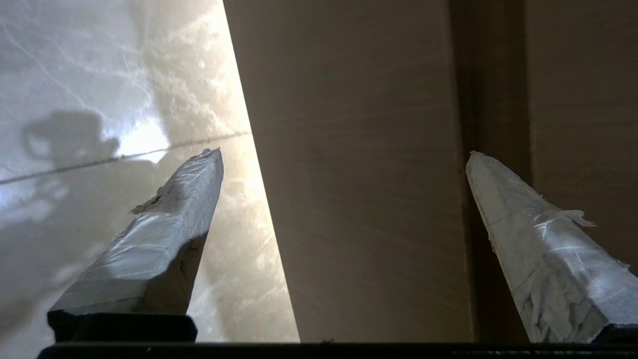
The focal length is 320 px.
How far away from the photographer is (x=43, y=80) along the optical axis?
425 mm

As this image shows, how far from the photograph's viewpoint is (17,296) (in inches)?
16.74

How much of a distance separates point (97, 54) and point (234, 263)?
385mm

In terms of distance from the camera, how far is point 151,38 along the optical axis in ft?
1.595

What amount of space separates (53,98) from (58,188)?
0.122 m

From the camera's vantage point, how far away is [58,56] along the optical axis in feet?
1.414

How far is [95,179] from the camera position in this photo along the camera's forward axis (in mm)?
462

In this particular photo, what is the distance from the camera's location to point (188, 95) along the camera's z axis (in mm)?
520

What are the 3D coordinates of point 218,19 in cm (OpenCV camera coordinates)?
(-17.0, -26.9, 53.6)

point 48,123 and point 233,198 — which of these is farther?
point 233,198

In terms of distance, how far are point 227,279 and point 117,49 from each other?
0.404 m

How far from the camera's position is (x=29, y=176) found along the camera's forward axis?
423 millimetres

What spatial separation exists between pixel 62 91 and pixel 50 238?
202mm

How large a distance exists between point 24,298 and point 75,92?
0.935 feet

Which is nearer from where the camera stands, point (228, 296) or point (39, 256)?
point (39, 256)

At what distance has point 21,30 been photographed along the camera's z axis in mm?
410

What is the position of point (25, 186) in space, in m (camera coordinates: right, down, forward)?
(-0.388, 0.007, 0.422)

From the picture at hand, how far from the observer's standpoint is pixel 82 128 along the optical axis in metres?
0.450

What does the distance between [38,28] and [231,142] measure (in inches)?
11.39

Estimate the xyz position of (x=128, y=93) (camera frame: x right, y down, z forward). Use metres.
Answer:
(-0.285, -0.130, 0.476)
